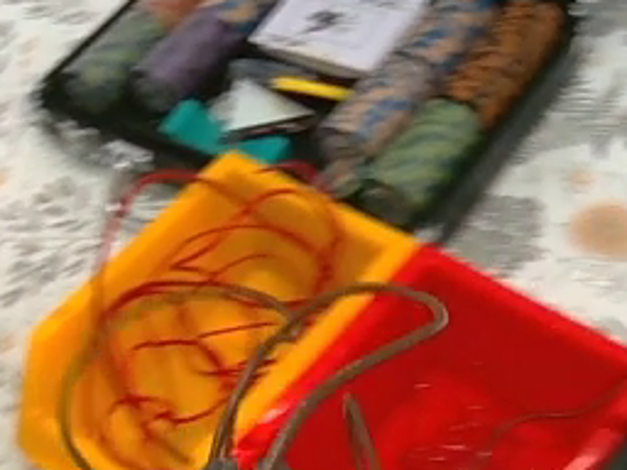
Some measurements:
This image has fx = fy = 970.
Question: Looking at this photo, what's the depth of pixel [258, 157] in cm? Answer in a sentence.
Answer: The depth at pixel [258, 157] is 56 centimeters.

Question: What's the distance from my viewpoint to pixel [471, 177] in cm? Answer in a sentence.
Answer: The range from the camera to pixel [471, 177] is 53 centimeters.

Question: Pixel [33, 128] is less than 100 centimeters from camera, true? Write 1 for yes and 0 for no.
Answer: 1

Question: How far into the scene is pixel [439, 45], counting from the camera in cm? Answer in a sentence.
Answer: The distance between the lens and pixel [439, 45] is 58 centimeters.

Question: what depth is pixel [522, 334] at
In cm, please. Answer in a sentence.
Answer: The distance between the lens and pixel [522, 334] is 41 centimeters.

